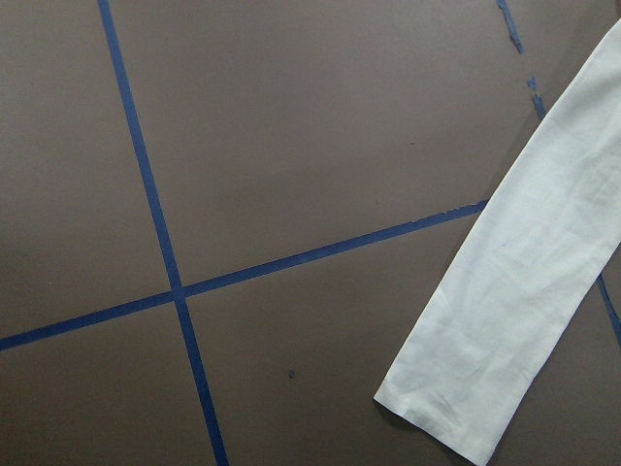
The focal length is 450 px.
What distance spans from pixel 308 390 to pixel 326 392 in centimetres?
1.7

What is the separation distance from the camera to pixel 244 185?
0.43m

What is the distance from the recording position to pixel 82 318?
0.40 m

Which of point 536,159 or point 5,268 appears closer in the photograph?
point 5,268

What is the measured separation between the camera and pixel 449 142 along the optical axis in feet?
1.49

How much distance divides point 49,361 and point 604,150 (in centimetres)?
57.2

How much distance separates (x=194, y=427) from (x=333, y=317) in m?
0.15

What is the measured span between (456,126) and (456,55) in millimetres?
77

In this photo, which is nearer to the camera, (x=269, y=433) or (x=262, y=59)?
(x=269, y=433)

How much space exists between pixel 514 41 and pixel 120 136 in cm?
41.3

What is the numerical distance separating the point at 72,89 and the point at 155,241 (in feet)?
0.55

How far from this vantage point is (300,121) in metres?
0.44

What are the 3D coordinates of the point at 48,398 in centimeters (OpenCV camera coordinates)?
(-22.7, 14.1, 38.8)

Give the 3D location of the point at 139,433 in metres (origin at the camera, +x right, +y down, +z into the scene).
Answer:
(-0.149, 0.172, 0.391)

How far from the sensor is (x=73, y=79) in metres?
0.43

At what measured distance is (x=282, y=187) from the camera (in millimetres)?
432

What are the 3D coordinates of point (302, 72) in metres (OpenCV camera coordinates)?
(-0.009, -0.163, 0.450)

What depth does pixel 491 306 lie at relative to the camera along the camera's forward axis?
43.2 centimetres

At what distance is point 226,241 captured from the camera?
42.1 cm

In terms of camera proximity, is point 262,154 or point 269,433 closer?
point 269,433

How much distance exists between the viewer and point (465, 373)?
0.42 m
